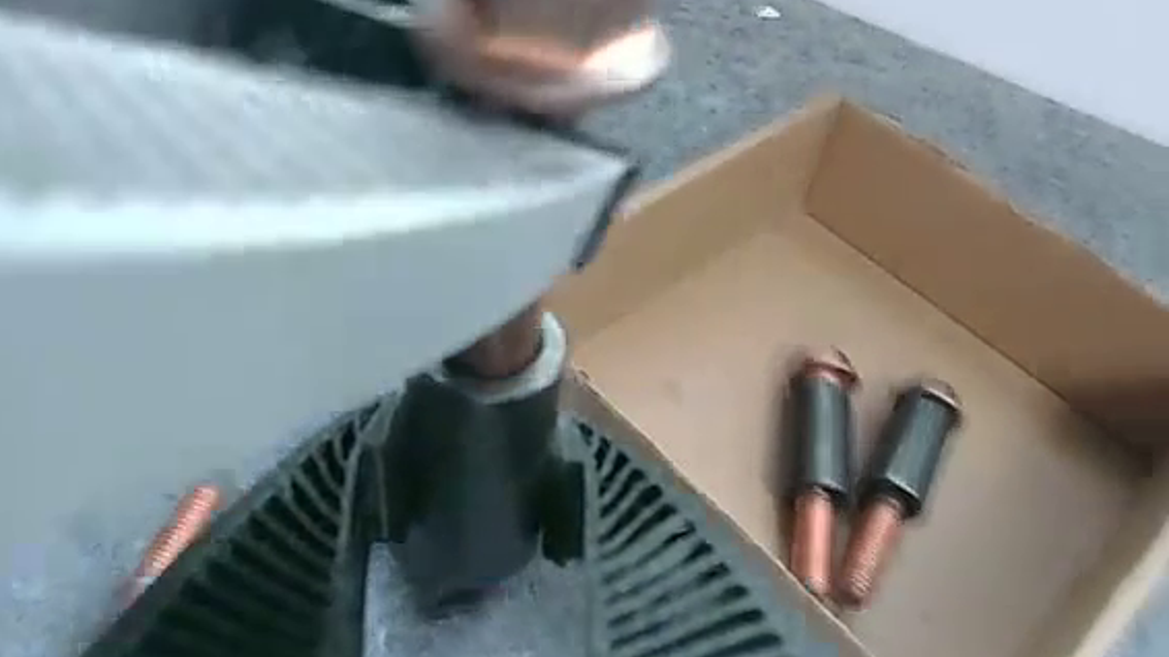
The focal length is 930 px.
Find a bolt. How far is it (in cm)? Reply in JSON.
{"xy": [928, 412], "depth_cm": 26.4}
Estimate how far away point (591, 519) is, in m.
0.10
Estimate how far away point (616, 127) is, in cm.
37.6
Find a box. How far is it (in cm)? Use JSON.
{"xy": [831, 230], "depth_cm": 34.1}
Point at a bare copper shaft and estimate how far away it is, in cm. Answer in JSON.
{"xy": [872, 544], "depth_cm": 24.1}
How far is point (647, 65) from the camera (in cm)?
9.1
